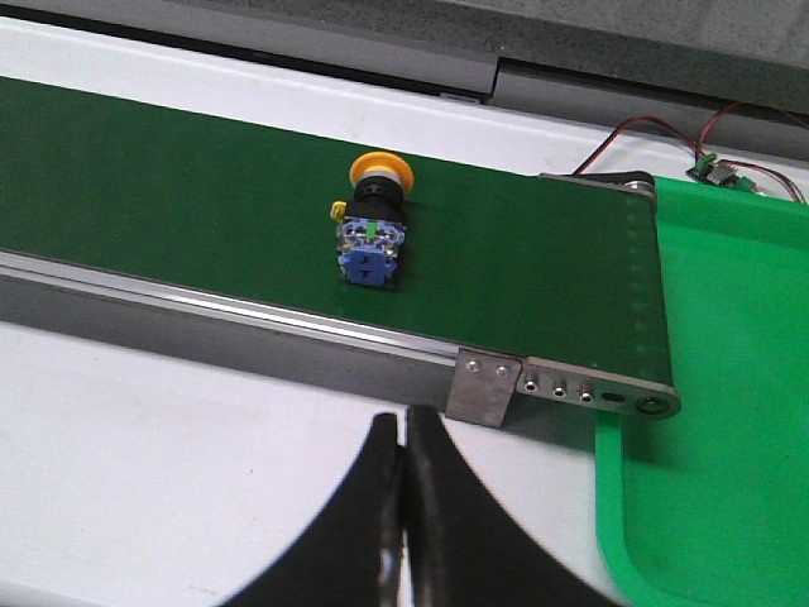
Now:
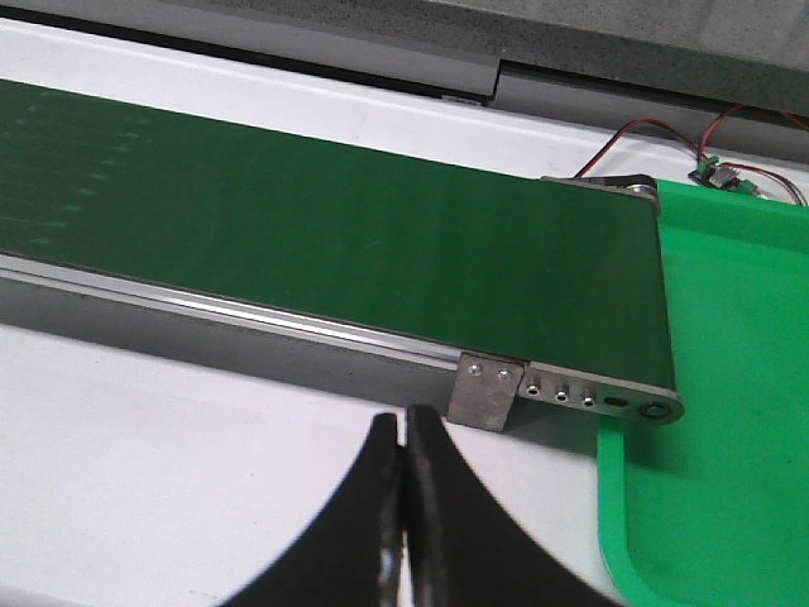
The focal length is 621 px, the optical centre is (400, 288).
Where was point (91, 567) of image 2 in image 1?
[91, 562]
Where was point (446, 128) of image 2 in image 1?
[445, 126]
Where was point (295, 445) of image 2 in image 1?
[294, 442]
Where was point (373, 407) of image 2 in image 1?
[373, 405]
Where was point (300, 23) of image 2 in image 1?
[299, 21]
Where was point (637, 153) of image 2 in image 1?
[636, 150]
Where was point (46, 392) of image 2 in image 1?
[46, 389]
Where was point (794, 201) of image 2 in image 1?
[792, 198]
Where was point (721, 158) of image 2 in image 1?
[719, 155]
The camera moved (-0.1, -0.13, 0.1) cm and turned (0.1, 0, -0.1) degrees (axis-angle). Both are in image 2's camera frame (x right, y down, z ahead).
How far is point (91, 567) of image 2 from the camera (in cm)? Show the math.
Match in image 1: (91, 562)
Lens distortion: small
With the camera's turn undone = (91, 562) rotated by (-0.1, 0, 0.1) degrees = (90, 563)
Disparity in y = 563 - 567 = -4 px, too small to triangulate
Depth by eye: about 30.4 cm
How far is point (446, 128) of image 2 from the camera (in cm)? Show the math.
Match in image 1: (445, 126)
Lens distortion: small
With the camera's turn undone = (445, 126) rotated by (-0.1, 0, 0.1) degrees = (445, 127)
Disparity in x = 445 - 446 = -1 px, too small to triangulate
Depth by eye: about 55.8 cm
